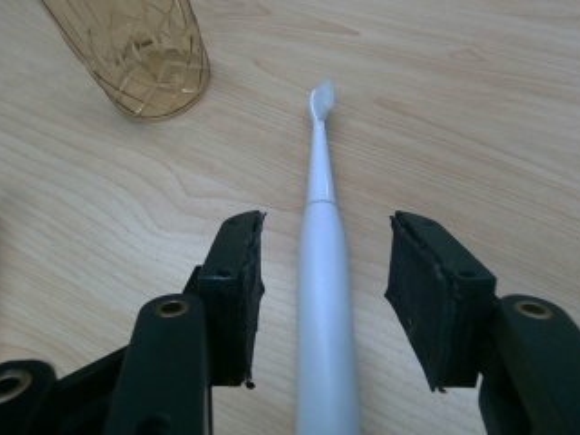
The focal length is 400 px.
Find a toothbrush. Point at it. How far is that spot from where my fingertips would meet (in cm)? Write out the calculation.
Where the fingertips would meet: at (324, 240), depth: about 11.2 cm
Toothbrush: at (327, 379), depth: about 15.8 cm
Ahead = object depth - fingertip depth = 15.8 - 11.2 = 4.6 cm
Right of the fingertips: about 0.5 cm
Down from the fingertips: about 5.9 cm
Total distance = sqrt(ahead^2 + right^2 + down^2) = sqrt(4.6^2 + 0.5^2 + 5.9^2) = 7.5 cm
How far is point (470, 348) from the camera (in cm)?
7.3
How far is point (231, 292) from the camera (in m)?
0.07
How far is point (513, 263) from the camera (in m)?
0.19
